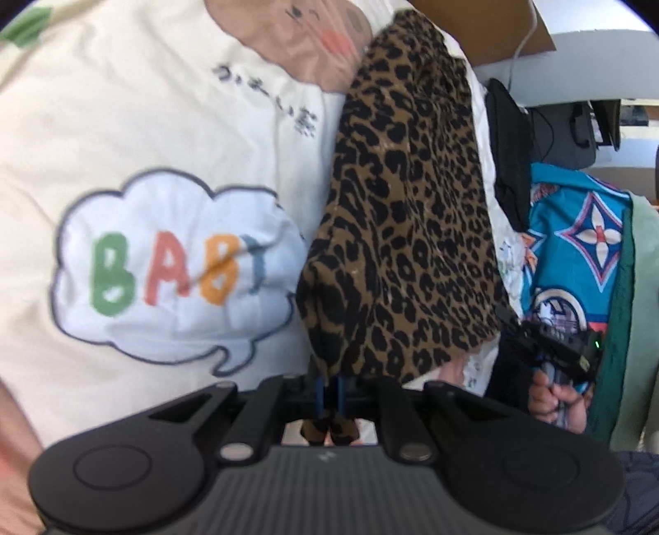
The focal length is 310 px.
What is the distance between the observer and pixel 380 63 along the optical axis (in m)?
0.232

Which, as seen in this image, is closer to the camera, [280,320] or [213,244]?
[213,244]

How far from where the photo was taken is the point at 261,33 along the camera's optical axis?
0.595 feet

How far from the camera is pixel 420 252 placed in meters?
0.269

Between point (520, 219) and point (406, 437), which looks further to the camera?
point (520, 219)

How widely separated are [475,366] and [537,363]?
0.437 ft

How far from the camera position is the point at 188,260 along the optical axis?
168 mm

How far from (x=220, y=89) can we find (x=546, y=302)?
783 mm

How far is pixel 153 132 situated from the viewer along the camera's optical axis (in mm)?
147

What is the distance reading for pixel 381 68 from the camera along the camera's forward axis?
0.229m

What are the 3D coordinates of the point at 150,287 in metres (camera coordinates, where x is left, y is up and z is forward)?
(0.102, 0.001, 0.154)

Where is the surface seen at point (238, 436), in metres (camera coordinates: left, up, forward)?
(0.022, -0.037, 0.068)

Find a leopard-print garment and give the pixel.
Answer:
(407, 230)

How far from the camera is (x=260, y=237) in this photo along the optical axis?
19.5 cm

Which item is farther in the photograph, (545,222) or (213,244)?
(545,222)

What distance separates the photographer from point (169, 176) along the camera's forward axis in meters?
0.158

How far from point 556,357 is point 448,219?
252 millimetres

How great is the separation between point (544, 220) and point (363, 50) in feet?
2.155
